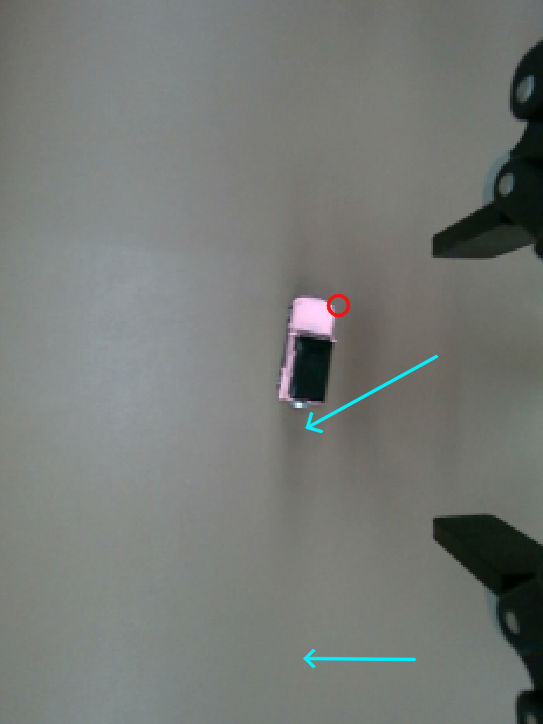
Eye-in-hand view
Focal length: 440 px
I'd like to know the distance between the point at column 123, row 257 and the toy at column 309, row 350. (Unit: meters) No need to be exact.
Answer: 0.24 metres
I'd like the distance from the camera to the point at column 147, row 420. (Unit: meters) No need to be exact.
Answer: 0.51 metres
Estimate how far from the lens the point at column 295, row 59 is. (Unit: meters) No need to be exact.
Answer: 0.54 metres
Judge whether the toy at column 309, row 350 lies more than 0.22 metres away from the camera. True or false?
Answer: true
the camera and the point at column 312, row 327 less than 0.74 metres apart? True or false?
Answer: true
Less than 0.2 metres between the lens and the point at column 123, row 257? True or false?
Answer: false
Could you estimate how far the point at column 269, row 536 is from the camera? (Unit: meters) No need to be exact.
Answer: 0.54 metres
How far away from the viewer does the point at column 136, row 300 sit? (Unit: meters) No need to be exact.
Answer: 0.51 metres
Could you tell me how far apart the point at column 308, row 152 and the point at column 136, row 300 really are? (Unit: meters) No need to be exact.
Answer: 0.28 metres
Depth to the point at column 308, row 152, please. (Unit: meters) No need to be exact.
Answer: 0.54 metres
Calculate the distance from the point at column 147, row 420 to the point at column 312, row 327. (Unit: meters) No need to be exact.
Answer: 0.22 metres
